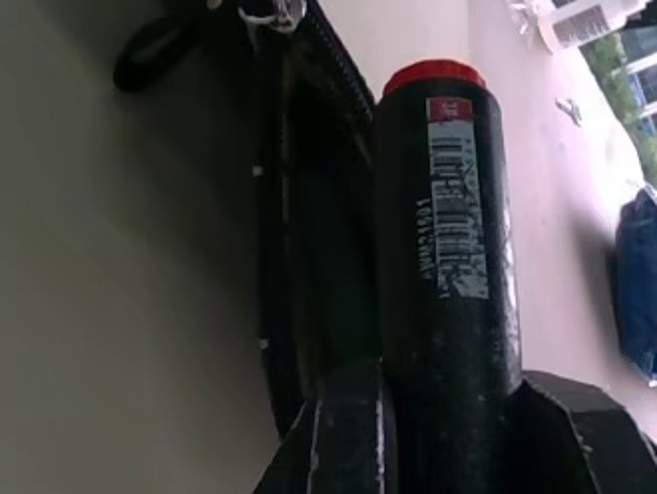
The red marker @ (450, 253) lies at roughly ninety-six millimetres from the camera.
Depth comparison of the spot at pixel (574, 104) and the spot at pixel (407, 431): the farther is the spot at pixel (574, 104).
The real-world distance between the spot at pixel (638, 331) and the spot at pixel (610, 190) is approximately one hundred eighty-eight millimetres.
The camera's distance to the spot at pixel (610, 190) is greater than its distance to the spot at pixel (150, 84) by four hundred twenty-three millimetres.
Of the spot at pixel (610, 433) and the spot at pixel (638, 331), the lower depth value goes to the spot at pixel (610, 433).
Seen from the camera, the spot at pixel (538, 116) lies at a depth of five hundred fifty-six millimetres.
